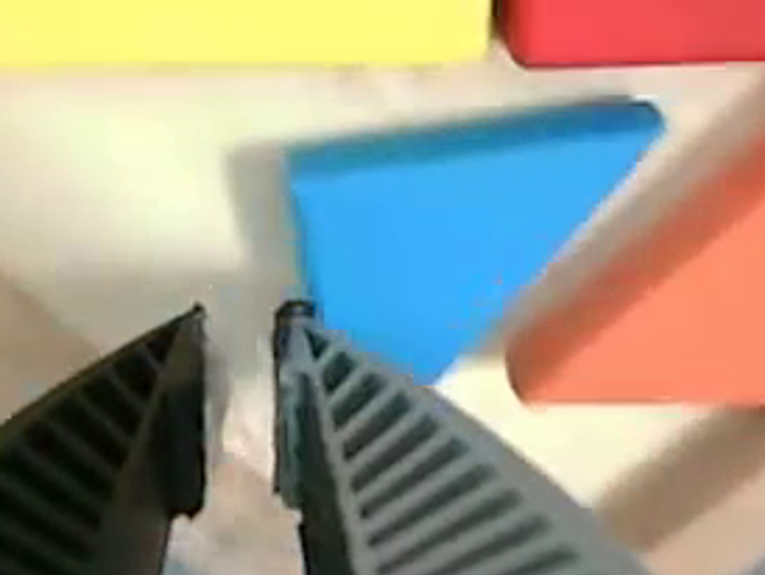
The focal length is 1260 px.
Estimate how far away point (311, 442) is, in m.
0.110
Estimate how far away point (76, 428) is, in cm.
10.8
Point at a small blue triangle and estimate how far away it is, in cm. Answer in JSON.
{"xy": [425, 227], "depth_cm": 11.8}
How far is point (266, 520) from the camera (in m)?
0.137
